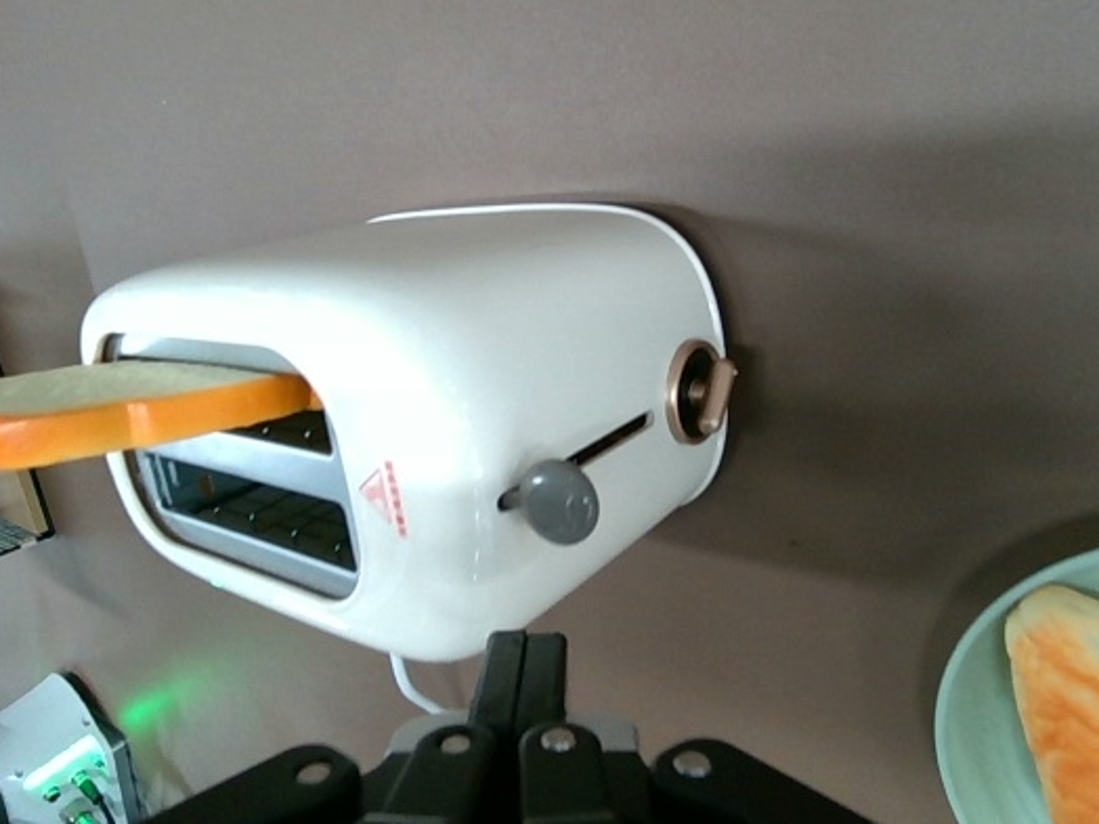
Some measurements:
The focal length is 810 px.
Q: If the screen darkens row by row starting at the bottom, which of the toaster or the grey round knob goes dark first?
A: the grey round knob
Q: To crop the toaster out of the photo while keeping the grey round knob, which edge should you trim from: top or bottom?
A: top
